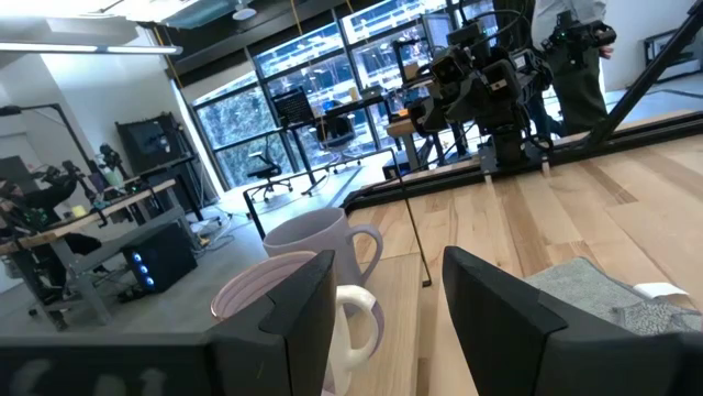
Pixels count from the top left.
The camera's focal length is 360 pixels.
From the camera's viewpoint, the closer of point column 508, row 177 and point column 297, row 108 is point column 508, row 177.
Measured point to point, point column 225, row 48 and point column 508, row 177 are 429 centimeters apart.
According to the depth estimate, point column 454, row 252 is 10 centimeters from the camera.
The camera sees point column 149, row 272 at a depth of 256 centimeters.
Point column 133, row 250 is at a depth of 252 centimeters.
